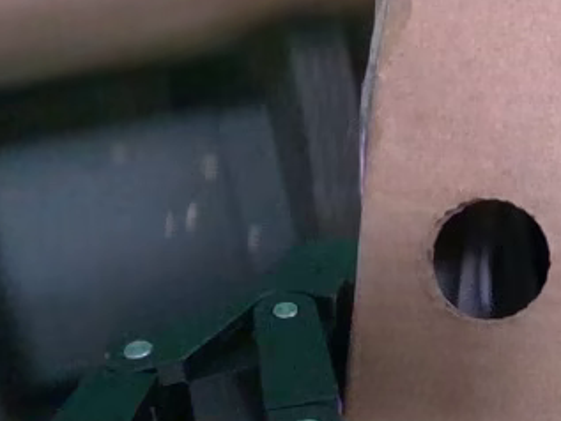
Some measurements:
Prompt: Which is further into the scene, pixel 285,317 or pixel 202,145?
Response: Pixel 202,145

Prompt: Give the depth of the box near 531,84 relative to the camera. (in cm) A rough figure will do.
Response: 11 cm

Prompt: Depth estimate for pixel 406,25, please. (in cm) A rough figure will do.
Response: 12 cm

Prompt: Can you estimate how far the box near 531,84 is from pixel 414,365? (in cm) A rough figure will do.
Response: 5 cm

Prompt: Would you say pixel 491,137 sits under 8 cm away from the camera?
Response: No

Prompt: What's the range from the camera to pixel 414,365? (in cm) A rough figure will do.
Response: 12 cm

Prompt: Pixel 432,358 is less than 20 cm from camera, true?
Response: Yes

